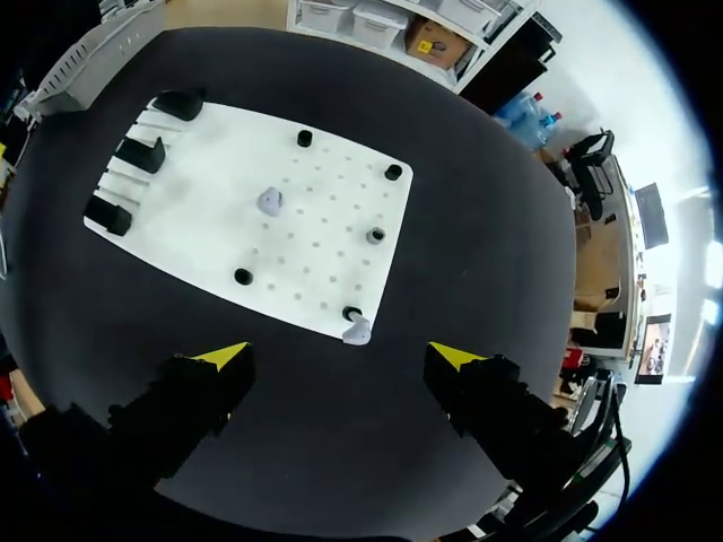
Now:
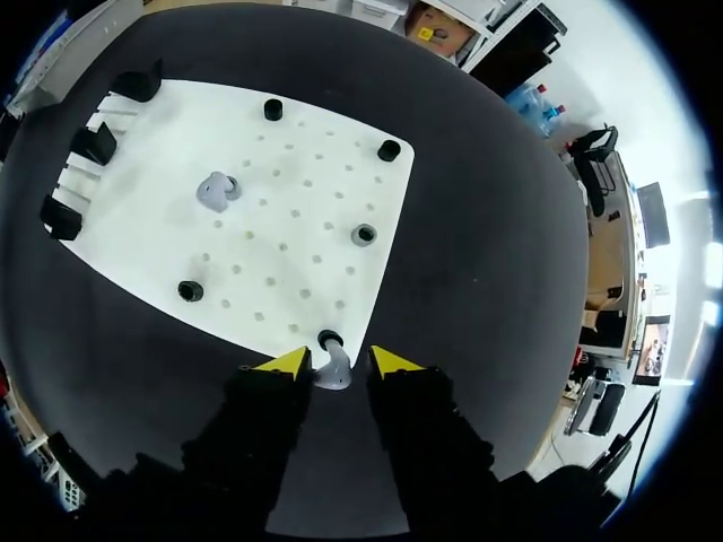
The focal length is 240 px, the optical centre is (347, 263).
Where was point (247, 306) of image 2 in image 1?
[289, 289]
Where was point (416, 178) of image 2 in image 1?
[415, 193]
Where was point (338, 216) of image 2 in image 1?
[356, 222]
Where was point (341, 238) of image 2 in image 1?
[359, 238]
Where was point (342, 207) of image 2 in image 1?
[359, 215]
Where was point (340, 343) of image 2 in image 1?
[360, 314]
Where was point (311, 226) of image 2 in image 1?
[336, 229]
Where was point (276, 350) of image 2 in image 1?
[310, 323]
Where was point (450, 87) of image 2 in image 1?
[443, 112]
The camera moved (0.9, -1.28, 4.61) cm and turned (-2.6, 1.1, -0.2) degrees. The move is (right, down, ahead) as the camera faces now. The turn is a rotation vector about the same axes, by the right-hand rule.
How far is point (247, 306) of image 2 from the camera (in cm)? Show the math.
Match in image 1: (289, 289)
Lens distortion: too large to triangulate
Depth by eye ≈ 12.0 cm
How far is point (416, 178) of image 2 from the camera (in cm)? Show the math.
Match in image 1: (415, 193)
Lens distortion: small
With the camera's turn undone = (415, 193) rotated by (2.6, -1.1, 0.2) degrees = (411, 182)
Parallax in x = 411 − 416 = -5 px, too small to triangulate
Depth by eye ≈ 15.6 cm
